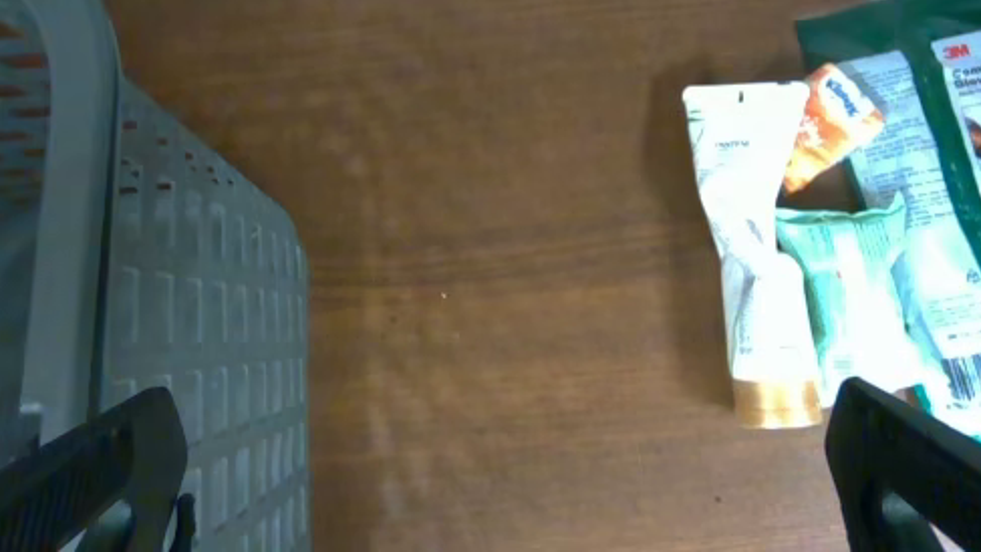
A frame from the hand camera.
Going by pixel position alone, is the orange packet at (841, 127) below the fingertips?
no
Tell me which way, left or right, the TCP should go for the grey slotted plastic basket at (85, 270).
left
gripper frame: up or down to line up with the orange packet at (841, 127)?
down
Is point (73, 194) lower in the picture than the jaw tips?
no
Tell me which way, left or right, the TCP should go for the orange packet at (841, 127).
right
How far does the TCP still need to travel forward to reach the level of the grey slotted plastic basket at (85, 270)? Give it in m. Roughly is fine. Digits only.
0.07
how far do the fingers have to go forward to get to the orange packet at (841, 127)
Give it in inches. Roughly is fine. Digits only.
12
